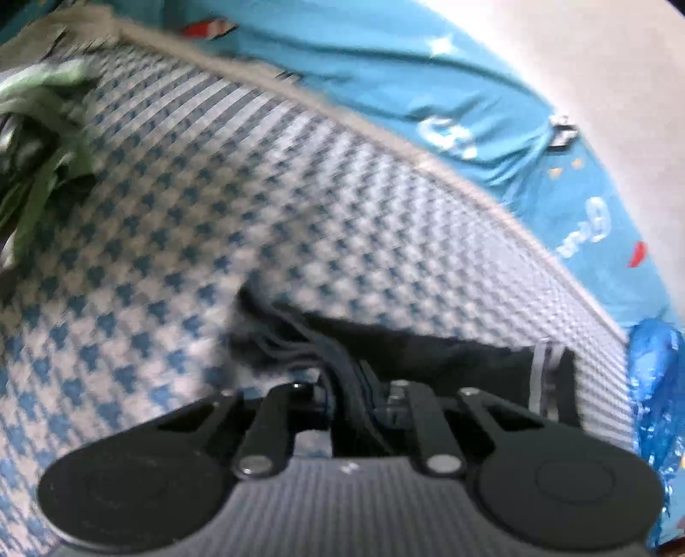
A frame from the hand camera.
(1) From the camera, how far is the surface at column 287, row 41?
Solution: 10.8 inches
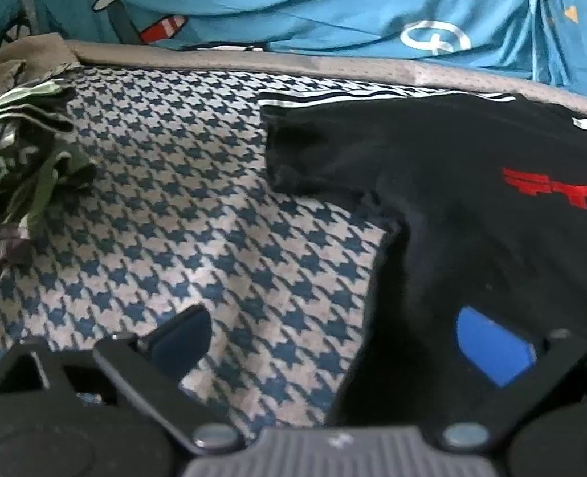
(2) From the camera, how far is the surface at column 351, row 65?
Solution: 17.0 inches
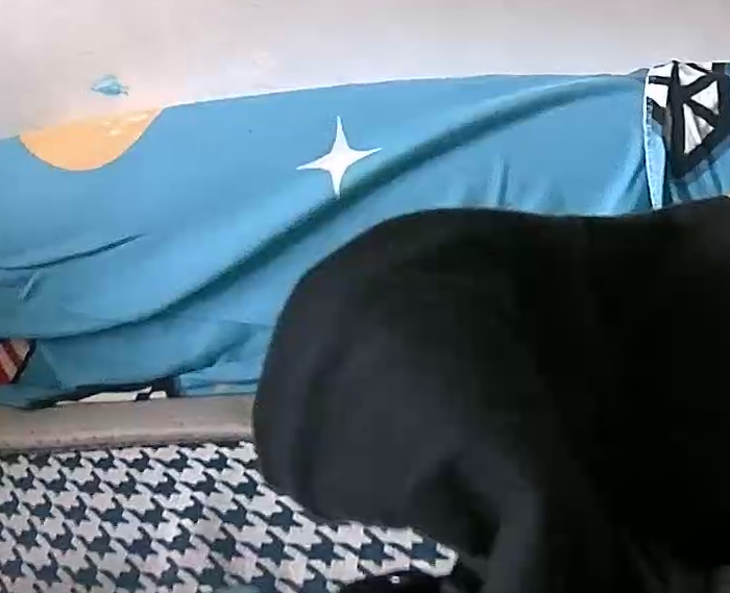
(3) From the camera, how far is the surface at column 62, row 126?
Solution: 19.8 inches
